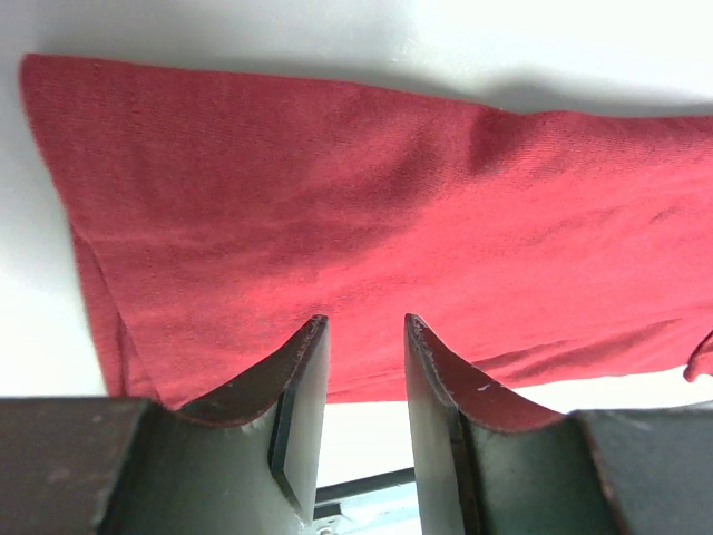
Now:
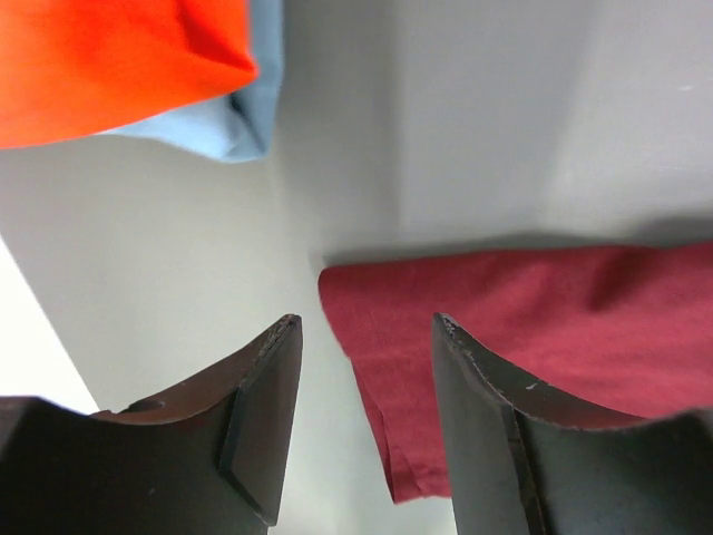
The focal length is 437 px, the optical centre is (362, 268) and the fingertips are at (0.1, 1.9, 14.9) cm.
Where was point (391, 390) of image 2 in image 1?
[152, 297]
